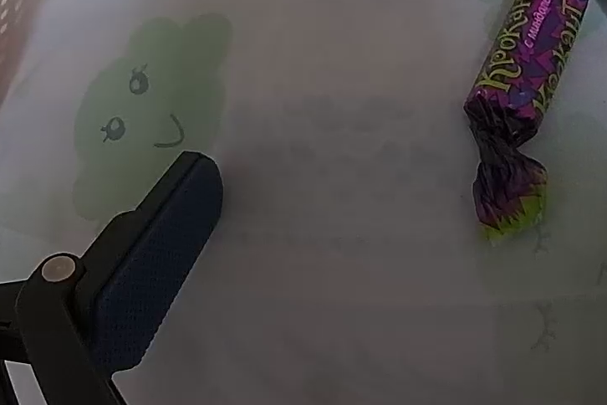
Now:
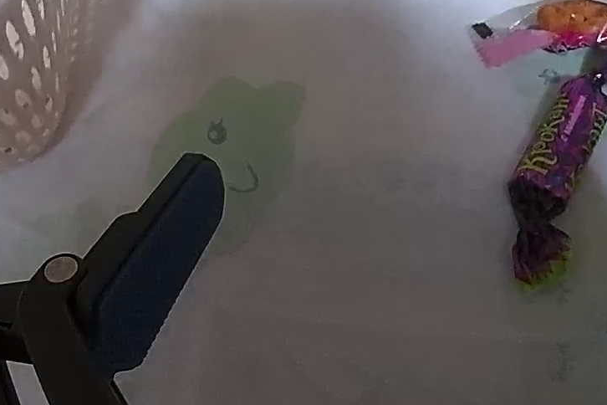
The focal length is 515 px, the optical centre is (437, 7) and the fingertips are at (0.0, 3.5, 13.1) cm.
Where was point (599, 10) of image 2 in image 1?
out of view
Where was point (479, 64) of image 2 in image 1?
out of view
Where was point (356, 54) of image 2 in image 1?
out of view
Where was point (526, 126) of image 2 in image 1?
[484, 32]
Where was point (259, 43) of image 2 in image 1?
out of view
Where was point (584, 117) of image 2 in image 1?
[553, 16]
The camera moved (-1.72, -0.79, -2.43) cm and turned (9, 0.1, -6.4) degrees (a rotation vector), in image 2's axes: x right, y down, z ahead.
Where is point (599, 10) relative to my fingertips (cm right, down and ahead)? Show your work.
Match in image 1: out of view, so can't triangulate
Estimated depth ≈ 17.2 cm
Right of the camera ≈ 5.6 cm
Down from the camera ≈ 0.1 cm
Offset = (right, down, depth) - fingertips = (5.6, 0.1, 17.2) - (0.0, 3.5, 13.1) = (5.6, -3.4, 4.1) cm
Between the fingers? no
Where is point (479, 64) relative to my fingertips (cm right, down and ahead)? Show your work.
Match in image 1: out of view, so can't triangulate
Estimated depth ≈ 17.2 cm
Right of the camera = (x - centre x) × depth / focal length = (479 - 437) × 17.2 / 515 = 1.4 cm
Down from the camera = (y - centre y) × depth / focal length = (64 - 7) × 17.2 / 515 = 1.9 cm
Offset = (right, down, depth) - fingertips = (1.4, 1.9, 17.2) - (0.0, 3.5, 13.1) = (1.4, -1.6, 4.1) cm
Between the fingers? no
